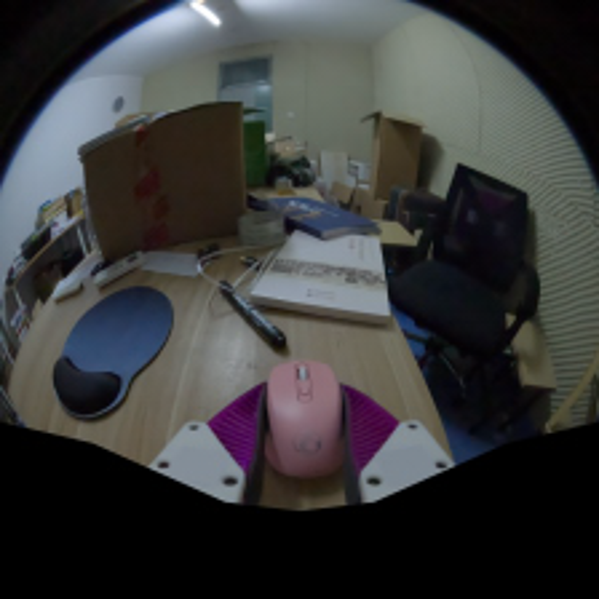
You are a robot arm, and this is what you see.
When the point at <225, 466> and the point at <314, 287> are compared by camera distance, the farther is the point at <314, 287>.
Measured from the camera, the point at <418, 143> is 144.1 cm away.
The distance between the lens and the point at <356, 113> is 264.5 cm.
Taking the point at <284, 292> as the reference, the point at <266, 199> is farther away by 34.1 cm.
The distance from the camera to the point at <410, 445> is 7.6 cm.
